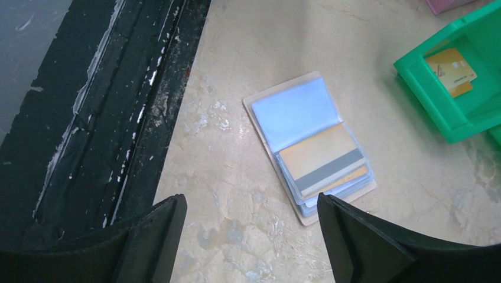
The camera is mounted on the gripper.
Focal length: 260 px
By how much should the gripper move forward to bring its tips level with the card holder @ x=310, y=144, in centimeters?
About 12.6 centimeters

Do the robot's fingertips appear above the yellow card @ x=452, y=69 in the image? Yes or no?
No

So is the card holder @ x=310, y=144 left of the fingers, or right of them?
Right

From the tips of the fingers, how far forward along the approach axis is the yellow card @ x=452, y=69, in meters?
About 0.248 meters

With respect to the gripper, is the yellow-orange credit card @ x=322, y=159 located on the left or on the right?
Right

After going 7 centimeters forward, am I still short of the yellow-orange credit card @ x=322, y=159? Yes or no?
Yes

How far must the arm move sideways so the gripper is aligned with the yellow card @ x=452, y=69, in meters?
Right 0.284 meters

